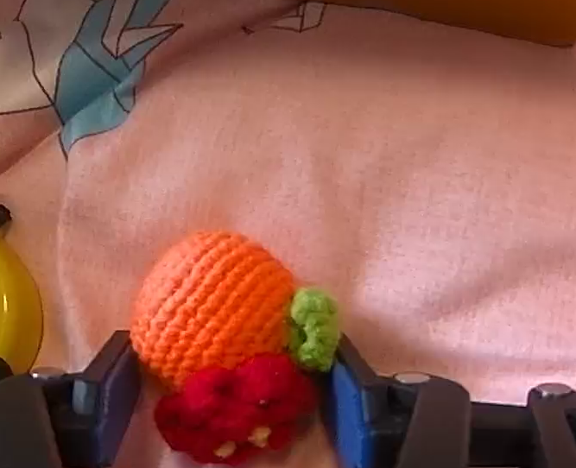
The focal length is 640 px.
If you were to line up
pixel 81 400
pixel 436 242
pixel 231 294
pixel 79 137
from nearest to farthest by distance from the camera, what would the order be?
pixel 81 400
pixel 231 294
pixel 436 242
pixel 79 137

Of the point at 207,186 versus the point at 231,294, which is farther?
the point at 207,186

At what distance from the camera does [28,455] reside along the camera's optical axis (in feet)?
0.240

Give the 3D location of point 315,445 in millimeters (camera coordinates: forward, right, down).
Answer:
(137, 7, 46)

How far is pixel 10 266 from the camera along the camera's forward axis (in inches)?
6.96

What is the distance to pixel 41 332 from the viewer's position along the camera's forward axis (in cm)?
17.6

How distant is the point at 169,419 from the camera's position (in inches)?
4.85

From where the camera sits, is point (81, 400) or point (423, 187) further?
point (423, 187)

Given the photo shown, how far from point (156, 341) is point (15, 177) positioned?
94 mm

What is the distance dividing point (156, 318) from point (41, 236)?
0.074 m

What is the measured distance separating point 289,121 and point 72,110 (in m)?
0.069

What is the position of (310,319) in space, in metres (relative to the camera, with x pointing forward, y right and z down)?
(0.127, 0.004, 0.017)

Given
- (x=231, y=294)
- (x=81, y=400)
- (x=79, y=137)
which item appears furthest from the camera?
(x=79, y=137)

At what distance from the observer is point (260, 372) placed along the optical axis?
0.401ft

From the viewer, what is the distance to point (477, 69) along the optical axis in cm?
17.7

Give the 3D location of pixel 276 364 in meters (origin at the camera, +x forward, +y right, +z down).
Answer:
(0.124, -0.002, 0.025)

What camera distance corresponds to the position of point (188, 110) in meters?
0.180

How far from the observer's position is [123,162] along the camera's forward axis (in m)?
0.176

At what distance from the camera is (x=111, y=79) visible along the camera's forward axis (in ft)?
0.622

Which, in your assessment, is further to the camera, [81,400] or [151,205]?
[151,205]

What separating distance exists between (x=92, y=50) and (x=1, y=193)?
5.4 centimetres

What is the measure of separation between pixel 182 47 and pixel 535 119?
0.352 ft

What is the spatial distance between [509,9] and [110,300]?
141 millimetres
